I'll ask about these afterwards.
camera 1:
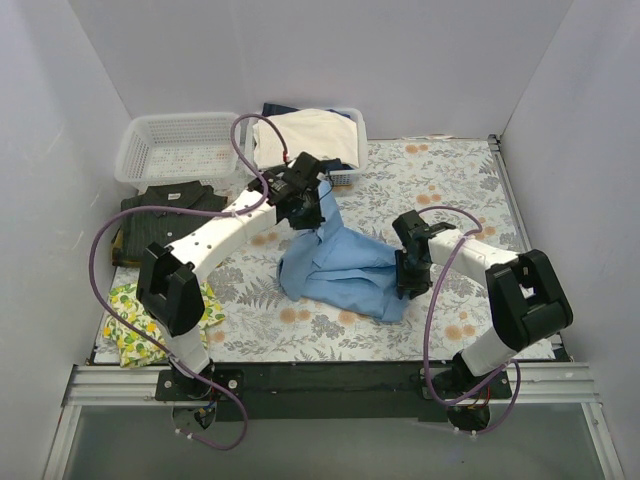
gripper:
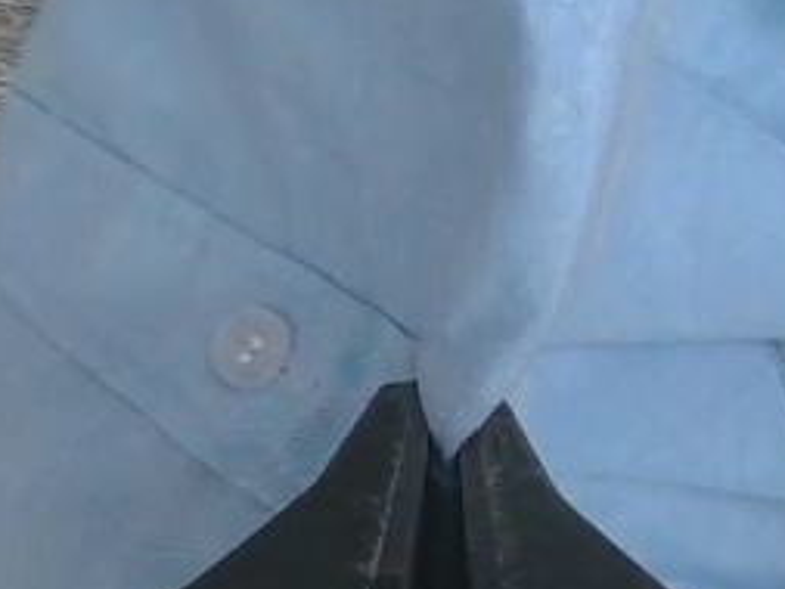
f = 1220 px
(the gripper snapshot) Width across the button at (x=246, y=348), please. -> 15 millimeters.
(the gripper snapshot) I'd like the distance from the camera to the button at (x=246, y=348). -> 232 millimeters.
